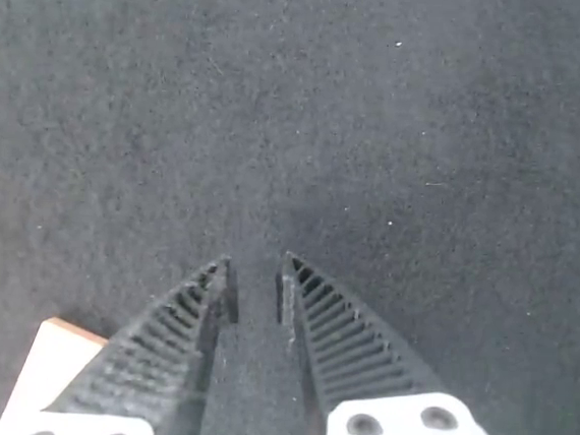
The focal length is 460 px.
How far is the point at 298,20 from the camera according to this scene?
0.16m

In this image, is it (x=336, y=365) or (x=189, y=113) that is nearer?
(x=336, y=365)

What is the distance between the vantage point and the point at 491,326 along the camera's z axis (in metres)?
0.16

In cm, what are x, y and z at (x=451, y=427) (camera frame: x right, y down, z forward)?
(2.7, 3.5, 8.0)

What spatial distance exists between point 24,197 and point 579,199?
0.625 feet

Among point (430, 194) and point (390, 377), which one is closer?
point (390, 377)

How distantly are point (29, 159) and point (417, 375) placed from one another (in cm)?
14.1

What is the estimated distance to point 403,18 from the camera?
16.5 cm

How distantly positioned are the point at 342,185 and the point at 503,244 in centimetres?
5.9

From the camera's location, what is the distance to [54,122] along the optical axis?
6.17 inches

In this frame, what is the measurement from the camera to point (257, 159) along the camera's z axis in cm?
16.0

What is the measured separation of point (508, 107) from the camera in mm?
165

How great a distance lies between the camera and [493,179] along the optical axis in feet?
0.54

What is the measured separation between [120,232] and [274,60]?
80mm

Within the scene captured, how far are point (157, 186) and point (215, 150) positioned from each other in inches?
0.92

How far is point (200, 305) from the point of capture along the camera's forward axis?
0.10m

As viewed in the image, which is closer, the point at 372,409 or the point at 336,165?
the point at 372,409

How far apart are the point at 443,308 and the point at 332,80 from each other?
8.7cm

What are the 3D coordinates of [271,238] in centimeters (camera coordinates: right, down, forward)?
(-0.6, 0.7, 15.8)

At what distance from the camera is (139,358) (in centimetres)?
8.6

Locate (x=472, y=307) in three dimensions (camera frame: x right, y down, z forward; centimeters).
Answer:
(6.2, 3.1, 16.1)
